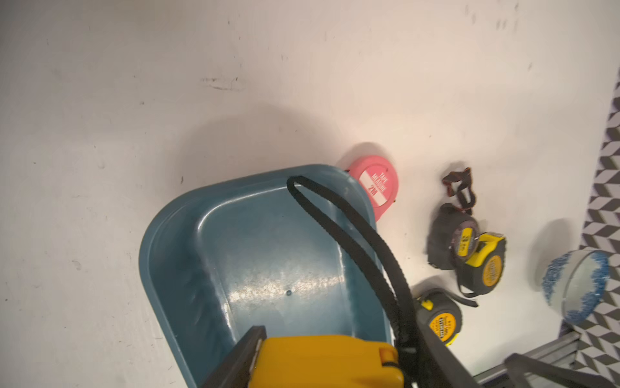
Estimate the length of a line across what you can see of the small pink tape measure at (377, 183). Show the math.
True size: about 5.9 cm
Edges: (363, 157), (390, 205)
Apparent size = sqrt((390 - 363)^2 + (205 - 157)^2) = 55 px
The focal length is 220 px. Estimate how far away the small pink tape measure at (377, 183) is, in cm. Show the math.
Distance from the camera = focal length * true size / apparent size = 220 * 5.9 / 55 = 23.6 cm
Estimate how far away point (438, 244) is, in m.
0.278
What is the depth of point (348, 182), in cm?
17.9
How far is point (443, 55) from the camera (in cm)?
25.5
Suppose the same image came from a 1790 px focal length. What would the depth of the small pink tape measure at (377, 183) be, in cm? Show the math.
Distance from the camera = focal length * true size / apparent size = 1790 * 5.9 / 55 = 192.0 cm
